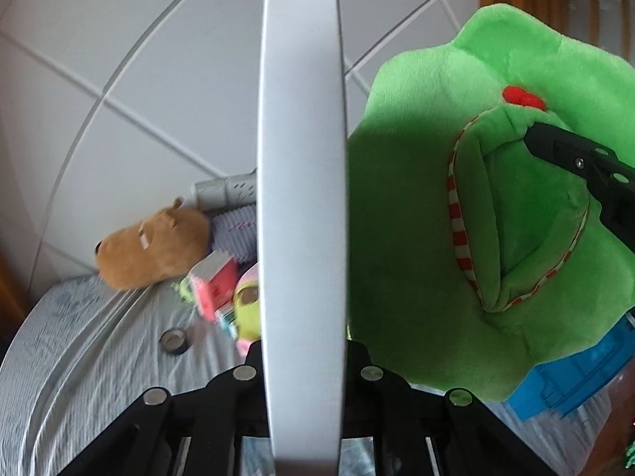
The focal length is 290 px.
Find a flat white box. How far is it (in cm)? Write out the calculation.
Position in the image: (303, 230)
Opposite edges: (258, 264), (347, 263)
Apparent size = √((347 − 258)² + (264 − 263)²) = 89 px
Physical size ≈ 1.6 cm
Depth = focal length × physical size / apparent size = 290 × 1.6 / 89 = 5.2 cm
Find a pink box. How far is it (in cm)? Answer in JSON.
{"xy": [213, 277], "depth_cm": 50.2}
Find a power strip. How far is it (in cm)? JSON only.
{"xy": [225, 188], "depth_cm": 69.4}
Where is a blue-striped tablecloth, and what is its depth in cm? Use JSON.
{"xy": [83, 363], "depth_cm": 42.7}
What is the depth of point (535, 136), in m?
0.087
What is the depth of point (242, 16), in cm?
48.1
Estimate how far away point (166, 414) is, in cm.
5.9
